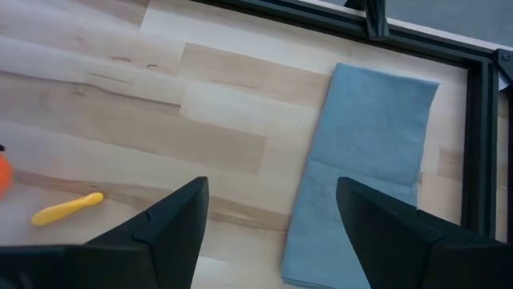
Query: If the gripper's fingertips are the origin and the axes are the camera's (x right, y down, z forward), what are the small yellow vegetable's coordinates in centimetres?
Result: (-20.1, 4.7, 13.5)
